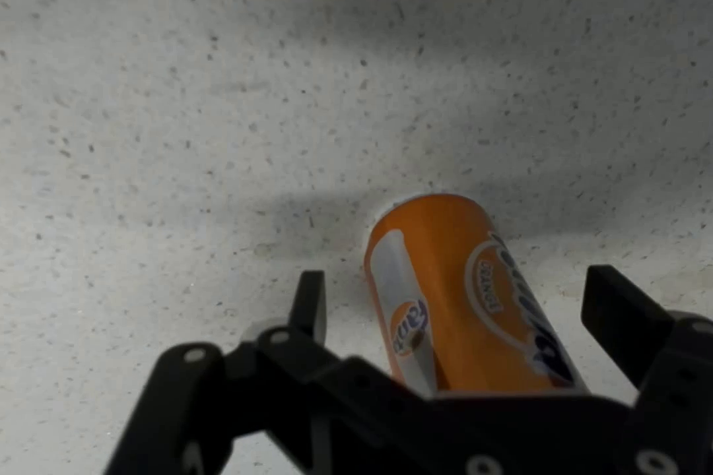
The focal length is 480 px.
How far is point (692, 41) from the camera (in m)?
0.168
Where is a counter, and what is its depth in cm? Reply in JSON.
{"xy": [102, 165], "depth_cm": 16.2}
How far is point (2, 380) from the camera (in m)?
0.228
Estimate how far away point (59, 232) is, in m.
0.177
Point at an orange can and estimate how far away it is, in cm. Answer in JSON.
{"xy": [445, 297], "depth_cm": 15.7}
